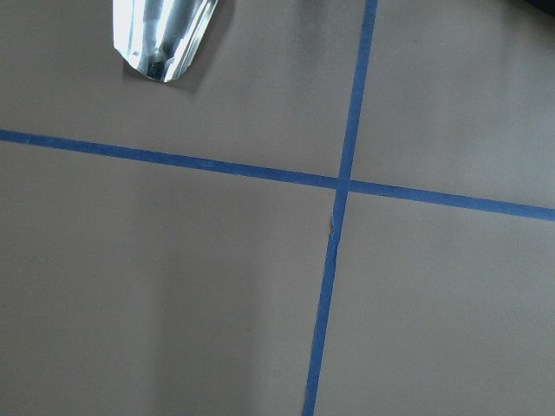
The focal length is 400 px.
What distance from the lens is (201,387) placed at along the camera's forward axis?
356 mm

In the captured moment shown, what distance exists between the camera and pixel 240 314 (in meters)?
0.35

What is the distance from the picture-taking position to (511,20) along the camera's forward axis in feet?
1.13

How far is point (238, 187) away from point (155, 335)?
0.499 ft

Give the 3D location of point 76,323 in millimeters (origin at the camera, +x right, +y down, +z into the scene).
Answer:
(-182, 106, 362)

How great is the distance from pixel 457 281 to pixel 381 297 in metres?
0.07

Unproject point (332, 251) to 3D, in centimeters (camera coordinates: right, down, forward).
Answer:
(4.7, 3.9, 35.1)

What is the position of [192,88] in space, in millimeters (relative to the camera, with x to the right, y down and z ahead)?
(-76, -105, 357)

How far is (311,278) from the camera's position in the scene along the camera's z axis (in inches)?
13.84

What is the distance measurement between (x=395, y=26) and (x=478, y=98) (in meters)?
0.10

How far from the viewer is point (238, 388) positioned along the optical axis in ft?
1.16

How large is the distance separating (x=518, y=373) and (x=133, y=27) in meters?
0.44

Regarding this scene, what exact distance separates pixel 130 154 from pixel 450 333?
0.32m

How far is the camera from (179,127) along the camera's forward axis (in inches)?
14.08

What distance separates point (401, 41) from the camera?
0.35 m

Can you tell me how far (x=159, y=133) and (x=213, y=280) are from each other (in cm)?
14.0

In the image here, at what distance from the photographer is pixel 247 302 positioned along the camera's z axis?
0.35 meters

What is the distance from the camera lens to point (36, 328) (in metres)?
0.36
